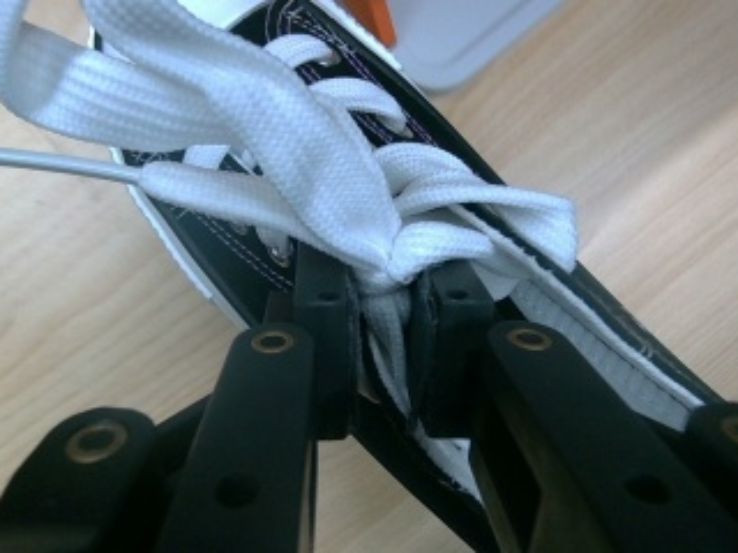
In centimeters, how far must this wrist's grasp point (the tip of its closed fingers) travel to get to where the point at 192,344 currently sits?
14.3

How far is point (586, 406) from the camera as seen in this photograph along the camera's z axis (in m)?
0.065

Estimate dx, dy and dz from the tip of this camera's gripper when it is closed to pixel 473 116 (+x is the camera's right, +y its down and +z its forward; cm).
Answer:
(5.0, -6.9, 12.5)

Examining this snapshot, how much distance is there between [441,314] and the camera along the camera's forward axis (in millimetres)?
85

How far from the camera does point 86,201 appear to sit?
217mm

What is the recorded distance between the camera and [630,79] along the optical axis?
239mm

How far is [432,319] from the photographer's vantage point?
87 millimetres

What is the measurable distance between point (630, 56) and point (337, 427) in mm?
235

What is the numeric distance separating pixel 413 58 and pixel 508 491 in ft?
0.633

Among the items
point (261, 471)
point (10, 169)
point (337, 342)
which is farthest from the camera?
point (10, 169)

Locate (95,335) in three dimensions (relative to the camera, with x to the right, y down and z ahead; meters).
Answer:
(-0.124, 0.027, 0.218)

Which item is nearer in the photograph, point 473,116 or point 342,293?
point 342,293

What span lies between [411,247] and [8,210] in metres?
0.208

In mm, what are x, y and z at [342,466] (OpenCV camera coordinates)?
(-13, 88, 229)

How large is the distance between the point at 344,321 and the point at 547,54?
8.07 inches

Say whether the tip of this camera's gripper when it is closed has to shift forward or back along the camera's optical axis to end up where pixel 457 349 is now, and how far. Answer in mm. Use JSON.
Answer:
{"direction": "back", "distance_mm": 21}

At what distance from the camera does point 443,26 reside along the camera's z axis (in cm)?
22.2

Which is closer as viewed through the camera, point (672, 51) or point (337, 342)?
point (337, 342)

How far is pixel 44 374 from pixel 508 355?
0.221m

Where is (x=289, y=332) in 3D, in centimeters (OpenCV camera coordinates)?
(-1.3, 0.9, 8.1)

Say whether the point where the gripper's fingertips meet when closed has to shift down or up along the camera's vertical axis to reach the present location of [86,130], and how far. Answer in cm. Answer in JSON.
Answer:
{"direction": "up", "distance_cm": 2.3}

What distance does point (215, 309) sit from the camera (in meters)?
0.222

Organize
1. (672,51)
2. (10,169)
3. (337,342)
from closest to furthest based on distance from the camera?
(337,342), (10,169), (672,51)

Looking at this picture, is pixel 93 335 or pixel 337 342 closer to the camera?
pixel 337 342

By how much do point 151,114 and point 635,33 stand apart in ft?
0.773

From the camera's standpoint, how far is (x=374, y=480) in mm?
231

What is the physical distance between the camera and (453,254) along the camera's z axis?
0.328ft
